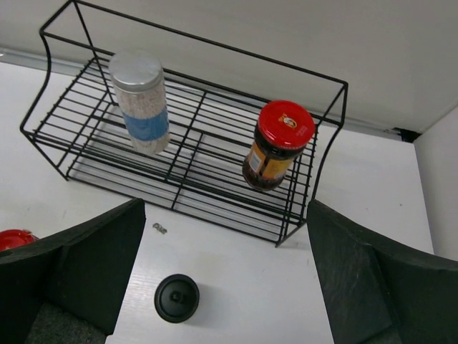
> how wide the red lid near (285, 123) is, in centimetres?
6.5 cm.
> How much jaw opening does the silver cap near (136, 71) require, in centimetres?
5.4 cm.
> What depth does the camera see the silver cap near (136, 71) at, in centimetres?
30.7 cm.
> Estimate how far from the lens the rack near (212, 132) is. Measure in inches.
24.7 in.
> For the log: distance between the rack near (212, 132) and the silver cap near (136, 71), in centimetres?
32.7 cm.
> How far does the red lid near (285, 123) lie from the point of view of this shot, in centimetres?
32.2 cm.
